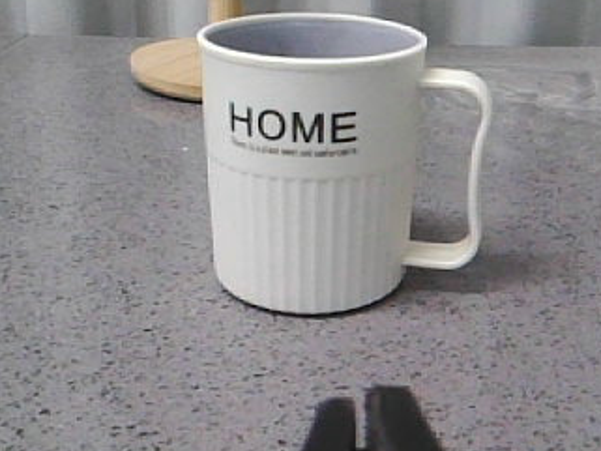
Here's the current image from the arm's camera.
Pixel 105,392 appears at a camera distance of 0.295 m.
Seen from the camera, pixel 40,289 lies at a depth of 0.358 m.
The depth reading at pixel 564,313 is 0.342 m.
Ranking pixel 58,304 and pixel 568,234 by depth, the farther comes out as pixel 568,234.
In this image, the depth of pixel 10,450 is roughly 0.268 m.
